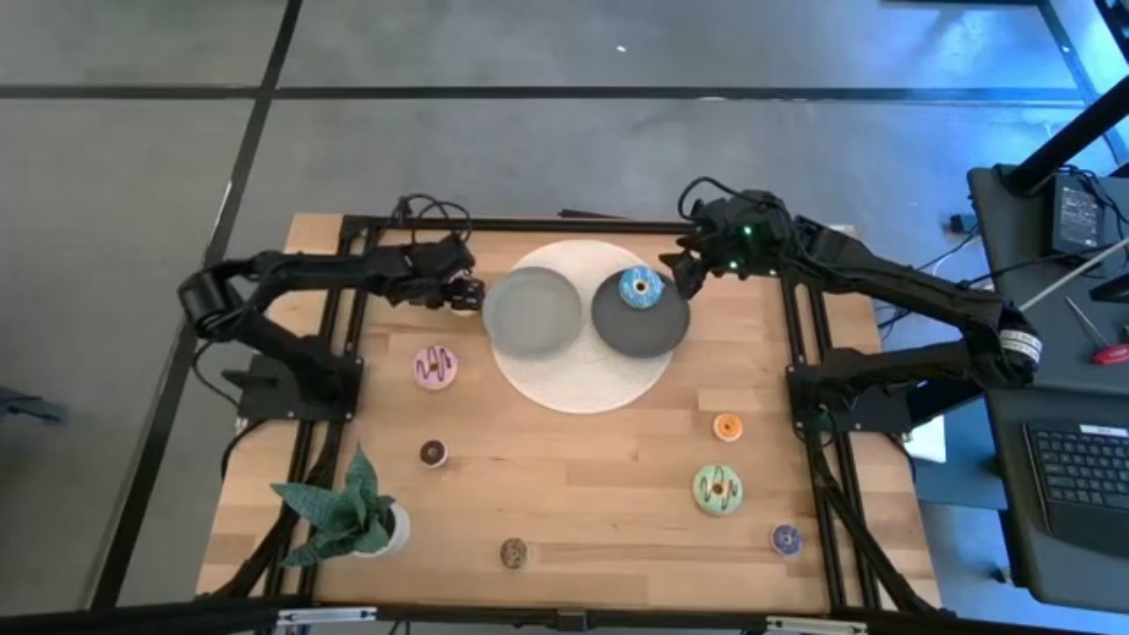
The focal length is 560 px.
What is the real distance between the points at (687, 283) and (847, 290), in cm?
20.8
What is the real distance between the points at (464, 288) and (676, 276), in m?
0.397
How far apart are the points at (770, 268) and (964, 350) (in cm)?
26.9
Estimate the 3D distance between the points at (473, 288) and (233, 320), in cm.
40.7
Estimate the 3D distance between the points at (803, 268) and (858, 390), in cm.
30.6
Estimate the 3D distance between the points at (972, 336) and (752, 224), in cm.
29.4
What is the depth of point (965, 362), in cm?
72.0
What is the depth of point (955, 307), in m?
0.666
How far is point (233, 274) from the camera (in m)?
0.738
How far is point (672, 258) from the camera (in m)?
0.873
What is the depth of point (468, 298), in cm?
101.1
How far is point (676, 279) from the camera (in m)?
0.815
